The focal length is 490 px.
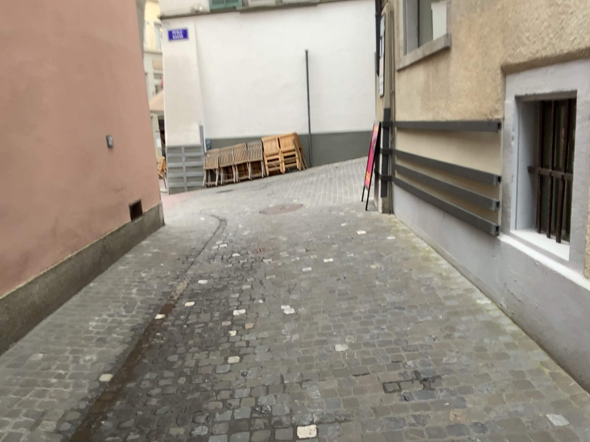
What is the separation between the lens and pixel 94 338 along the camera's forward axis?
3.77 metres

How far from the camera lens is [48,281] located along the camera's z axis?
13.1 feet

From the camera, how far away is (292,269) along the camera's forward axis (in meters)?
4.81

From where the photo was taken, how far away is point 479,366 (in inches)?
112

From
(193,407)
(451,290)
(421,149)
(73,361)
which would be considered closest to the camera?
(193,407)

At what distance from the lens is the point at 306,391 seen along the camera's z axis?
277 centimetres

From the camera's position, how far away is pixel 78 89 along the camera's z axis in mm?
4727

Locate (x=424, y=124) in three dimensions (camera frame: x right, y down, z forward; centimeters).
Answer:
(135, -98, 492)

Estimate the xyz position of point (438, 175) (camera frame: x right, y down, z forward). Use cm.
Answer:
(138, -43, 454)

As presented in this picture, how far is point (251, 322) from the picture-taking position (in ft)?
12.4

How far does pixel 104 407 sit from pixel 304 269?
239cm

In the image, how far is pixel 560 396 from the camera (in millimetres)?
2451

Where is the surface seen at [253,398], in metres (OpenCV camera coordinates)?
(-0.21, 1.00, 2.75)

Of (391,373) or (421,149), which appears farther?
(421,149)

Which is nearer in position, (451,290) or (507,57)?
(507,57)

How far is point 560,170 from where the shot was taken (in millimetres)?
3123

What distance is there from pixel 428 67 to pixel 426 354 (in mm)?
2952

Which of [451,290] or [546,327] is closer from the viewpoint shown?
[546,327]

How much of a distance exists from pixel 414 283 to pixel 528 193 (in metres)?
1.35

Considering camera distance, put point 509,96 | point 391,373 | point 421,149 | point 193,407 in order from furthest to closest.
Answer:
point 421,149
point 509,96
point 391,373
point 193,407

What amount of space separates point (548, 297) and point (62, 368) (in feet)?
10.0

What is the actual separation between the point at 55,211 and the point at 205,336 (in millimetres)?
1730

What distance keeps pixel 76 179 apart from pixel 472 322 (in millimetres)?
3633
